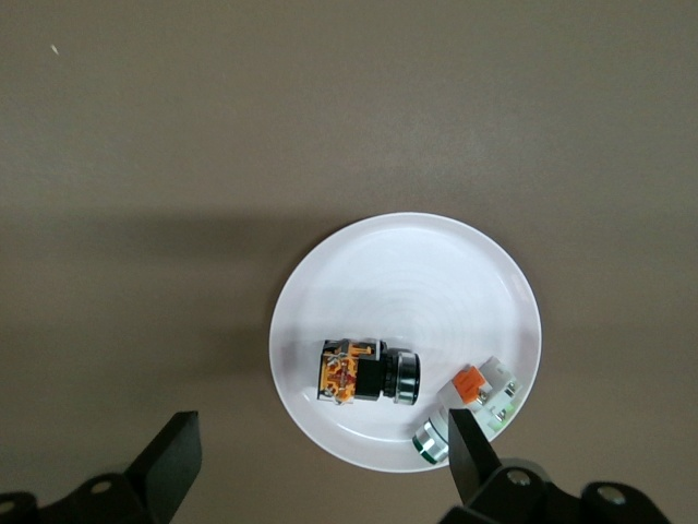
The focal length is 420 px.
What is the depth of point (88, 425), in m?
0.310
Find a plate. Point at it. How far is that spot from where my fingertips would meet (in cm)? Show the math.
Where the fingertips would meet: at (323, 417), depth ≈ 16.4 cm
Plate: at (420, 283), depth ≈ 29.5 cm
Forward = object depth - fingertip depth = 29.5 - 16.4 = 13.1 cm
Right of the fingertips ≈ 5.9 cm
Down from the fingertips ≈ -4.6 cm
Distance = √(forward² + right² + down²) = √(13.1² + 5.9² + (-4.6)²) = 15.1 cm
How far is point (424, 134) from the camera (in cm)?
28.1
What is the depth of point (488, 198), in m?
0.289
